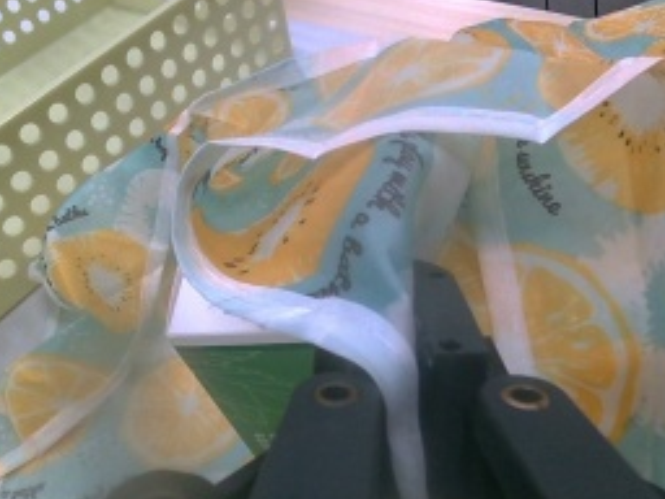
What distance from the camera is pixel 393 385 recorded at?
0.263 ft

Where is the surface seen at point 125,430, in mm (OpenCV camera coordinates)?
(-81, 71, 221)

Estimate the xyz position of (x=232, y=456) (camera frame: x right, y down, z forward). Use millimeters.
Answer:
(-37, 76, 206)

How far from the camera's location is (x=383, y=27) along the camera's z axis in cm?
40.8

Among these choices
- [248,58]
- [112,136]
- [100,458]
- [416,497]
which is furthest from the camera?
[248,58]

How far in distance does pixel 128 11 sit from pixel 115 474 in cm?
36.4

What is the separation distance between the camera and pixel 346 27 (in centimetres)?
41.5

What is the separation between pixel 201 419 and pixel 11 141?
0.135 metres

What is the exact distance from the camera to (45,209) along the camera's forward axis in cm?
25.8

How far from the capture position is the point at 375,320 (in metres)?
0.086

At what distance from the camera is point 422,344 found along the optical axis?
0.083m

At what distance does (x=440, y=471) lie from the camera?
79 millimetres

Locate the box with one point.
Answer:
(250, 383)

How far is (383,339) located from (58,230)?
18.8 cm

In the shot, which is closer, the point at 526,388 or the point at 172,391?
the point at 526,388

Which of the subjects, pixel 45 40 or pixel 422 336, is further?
pixel 45 40

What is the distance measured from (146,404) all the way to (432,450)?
17.5 cm

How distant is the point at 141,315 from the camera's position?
9.48 inches
